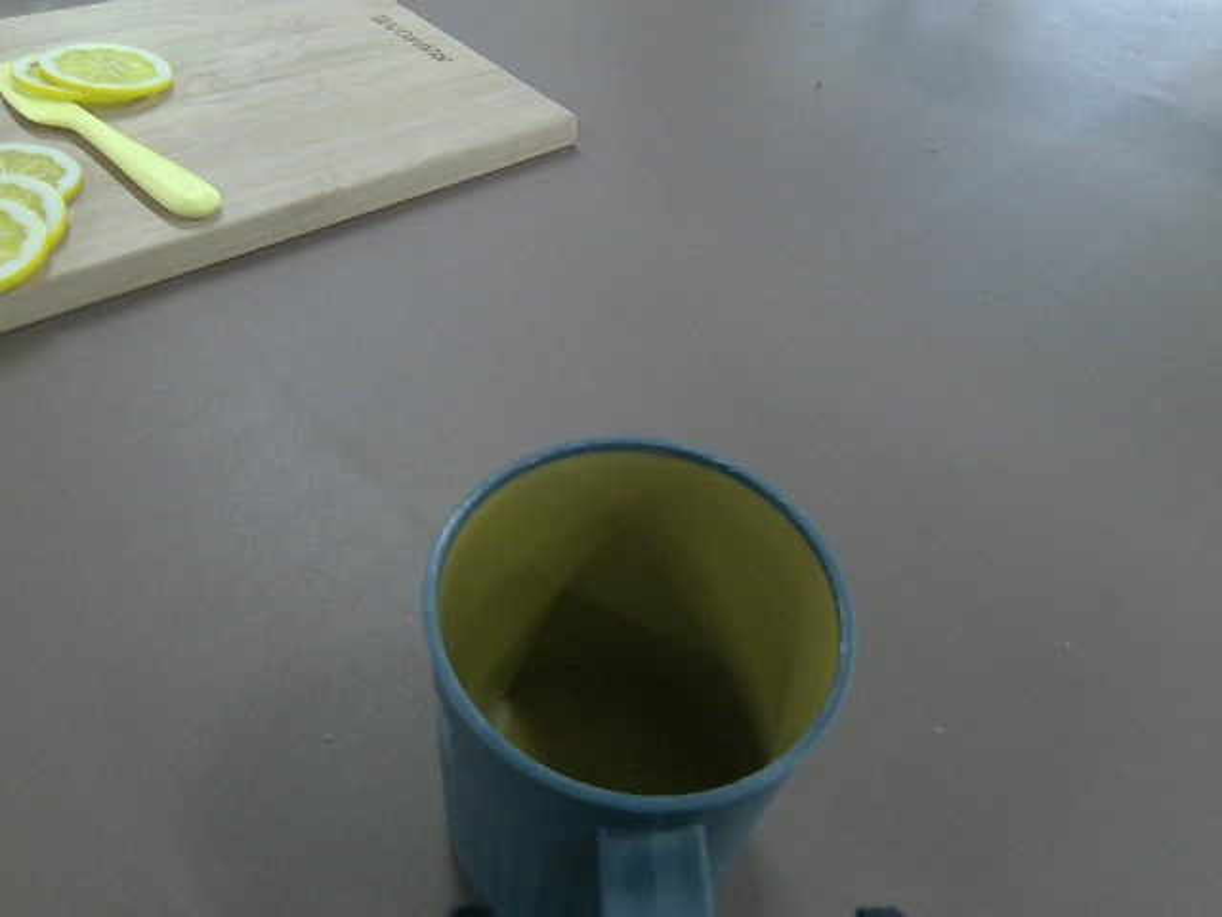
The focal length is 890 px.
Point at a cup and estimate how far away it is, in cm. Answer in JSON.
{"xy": [638, 619], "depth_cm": 23.6}
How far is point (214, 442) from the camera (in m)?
0.307
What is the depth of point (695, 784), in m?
0.240
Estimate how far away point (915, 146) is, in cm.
54.2
